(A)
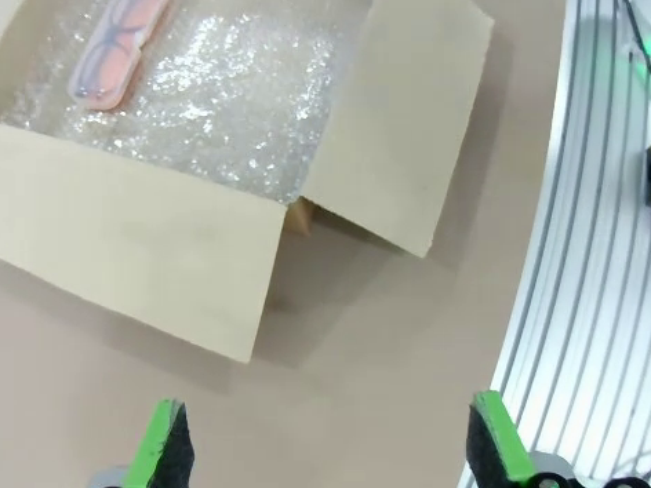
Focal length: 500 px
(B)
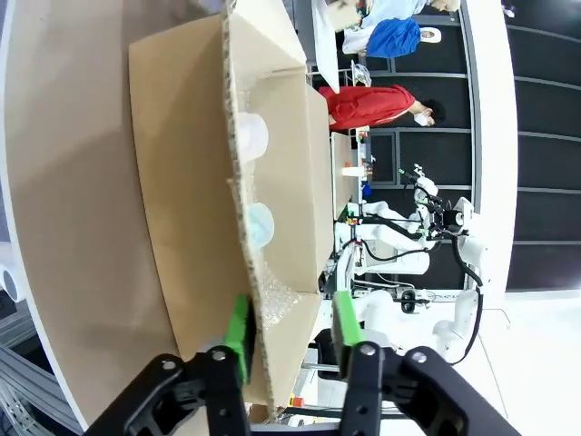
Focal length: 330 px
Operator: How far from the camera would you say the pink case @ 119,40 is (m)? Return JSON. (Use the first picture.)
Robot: {"result_m": 0.456}
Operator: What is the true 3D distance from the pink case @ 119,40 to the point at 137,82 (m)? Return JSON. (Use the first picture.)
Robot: {"result_m": 0.052}
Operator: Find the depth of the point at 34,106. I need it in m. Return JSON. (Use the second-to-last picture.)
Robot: {"result_m": 0.467}
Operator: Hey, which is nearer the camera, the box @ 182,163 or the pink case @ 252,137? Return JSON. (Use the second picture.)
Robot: {"result": "box"}
